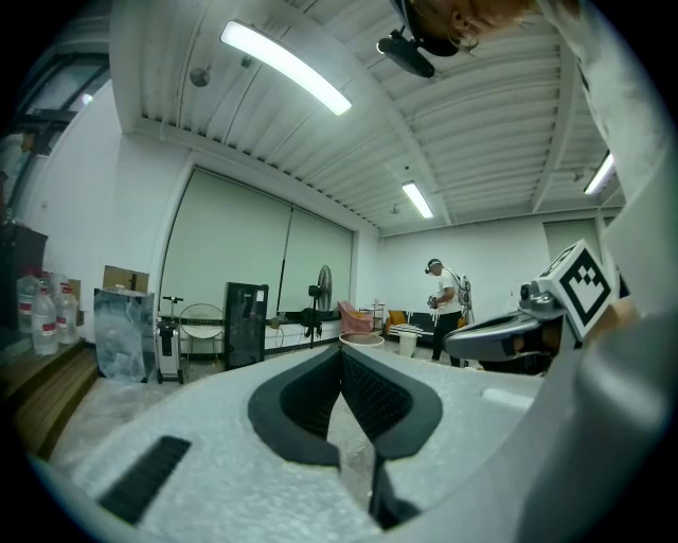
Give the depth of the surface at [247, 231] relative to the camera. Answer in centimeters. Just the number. 231.8
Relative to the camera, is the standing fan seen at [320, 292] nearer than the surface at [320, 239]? yes
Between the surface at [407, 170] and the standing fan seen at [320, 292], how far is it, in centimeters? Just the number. 235.0
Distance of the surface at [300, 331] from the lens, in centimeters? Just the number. 265.1
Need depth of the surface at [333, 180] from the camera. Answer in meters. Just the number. 2.686
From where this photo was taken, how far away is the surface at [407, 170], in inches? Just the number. 86.6
